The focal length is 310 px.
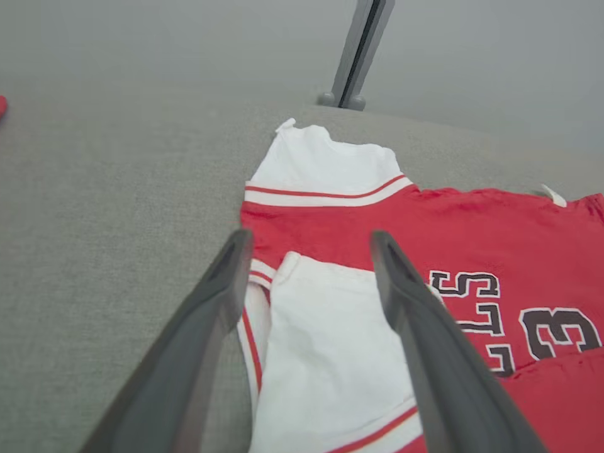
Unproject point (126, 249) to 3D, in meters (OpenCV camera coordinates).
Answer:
(-0.118, 0.015, 0.215)

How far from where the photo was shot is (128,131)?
290mm

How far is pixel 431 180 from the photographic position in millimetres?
318

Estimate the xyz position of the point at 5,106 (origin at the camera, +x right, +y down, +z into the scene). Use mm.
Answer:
(-274, -111, 285)

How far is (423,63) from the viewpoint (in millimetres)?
640

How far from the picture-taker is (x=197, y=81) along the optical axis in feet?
2.04

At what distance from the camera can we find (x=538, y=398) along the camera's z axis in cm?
19.3

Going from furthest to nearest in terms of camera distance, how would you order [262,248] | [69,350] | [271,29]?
[271,29] > [262,248] > [69,350]

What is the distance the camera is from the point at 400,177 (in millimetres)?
296

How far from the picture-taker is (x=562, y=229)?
307 mm

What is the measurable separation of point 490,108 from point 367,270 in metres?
0.75

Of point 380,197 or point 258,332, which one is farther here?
point 380,197

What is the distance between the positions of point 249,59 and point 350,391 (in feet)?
2.00

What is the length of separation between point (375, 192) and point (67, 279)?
9.38 inches

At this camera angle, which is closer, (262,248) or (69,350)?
(69,350)

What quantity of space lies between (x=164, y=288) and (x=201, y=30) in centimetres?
53.2

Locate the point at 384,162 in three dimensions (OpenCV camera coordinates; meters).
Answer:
(0.084, -0.066, 0.309)

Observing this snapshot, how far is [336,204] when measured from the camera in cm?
26.3

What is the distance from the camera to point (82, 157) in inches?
10.24

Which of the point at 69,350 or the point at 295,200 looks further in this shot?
the point at 295,200

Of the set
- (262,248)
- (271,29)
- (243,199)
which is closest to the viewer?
(262,248)

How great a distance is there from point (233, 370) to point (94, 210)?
15.3 cm

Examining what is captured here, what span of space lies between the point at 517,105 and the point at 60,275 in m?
0.95
